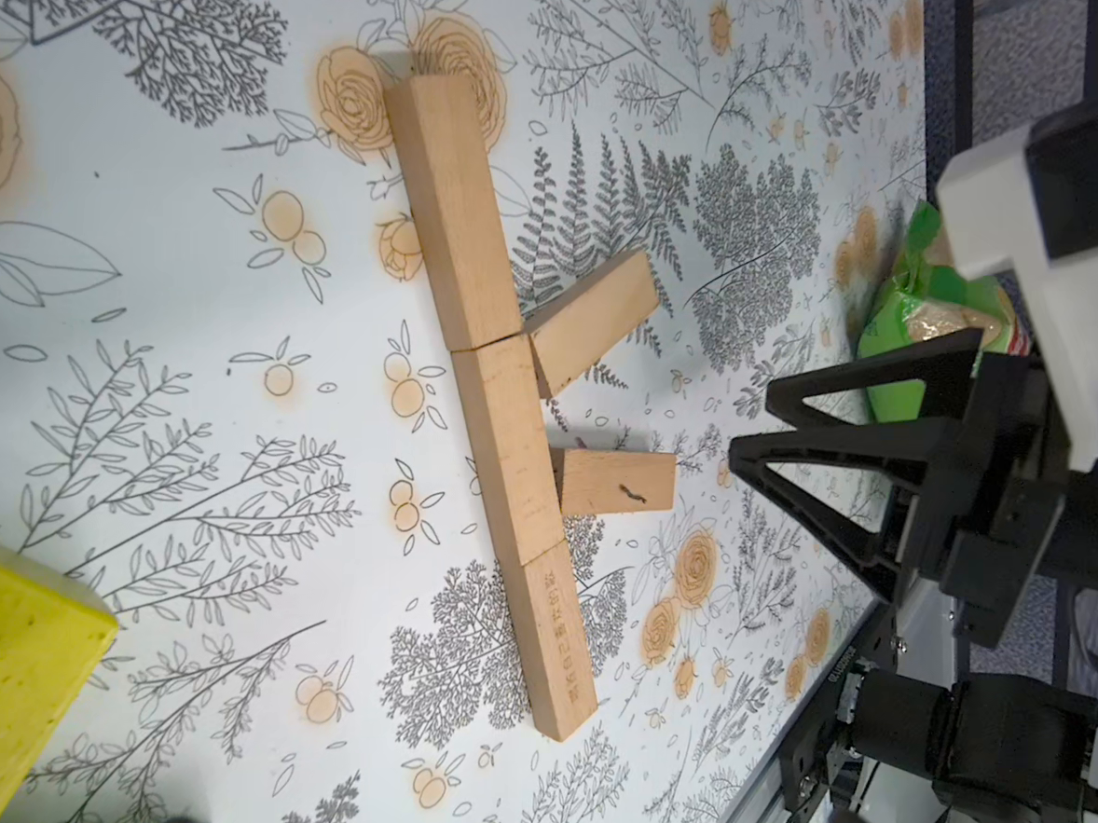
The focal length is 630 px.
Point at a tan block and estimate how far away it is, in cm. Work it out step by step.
Position in the image: (445, 163)
Edges: (413, 219), (496, 201)
Apparent span = √((496 - 413)² + (219 - 201)²) = 85 px
True span ≈ 2.7 cm
Depth = focal length · true span / apparent span = 630 · 2.7 / 85 = 20.0 cm
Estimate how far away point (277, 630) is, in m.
0.183
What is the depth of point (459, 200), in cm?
19.6
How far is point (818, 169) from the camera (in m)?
0.388
